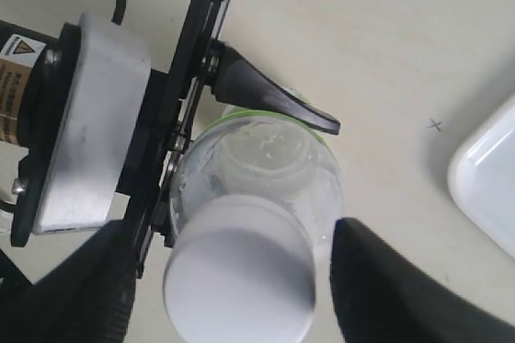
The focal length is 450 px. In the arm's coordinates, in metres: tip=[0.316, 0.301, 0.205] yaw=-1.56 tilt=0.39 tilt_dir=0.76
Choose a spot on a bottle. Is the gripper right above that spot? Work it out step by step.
Bottle: at (256, 199)
Going straight down, the gripper lands at: (235, 253)
Error right in the image: about 0.003 m
Error up in the image: about 0.013 m
Image right, in the arm's axes = (cos(yaw), sin(yaw)) = (cos(-1.56), sin(-1.56)) = (0.011, -1.000)
Image up, in the arm's axes = (-sin(yaw), cos(yaw)) = (1.000, 0.011)
Move = error right * image right + error up * image up = 0.003 * (0.011, -1.000) + 0.013 * (1.000, 0.011) = (0.013, -0.003) m
Goal = tip + move = (0.316, 0.301) + (0.013, -0.003) = (0.329, 0.298) m
Distance to move = sqrt(0.013^2 + (-0.003)^2) = 0.013 m
Lined up (within 0.02 m)? 0.013 < 0.02, so yes
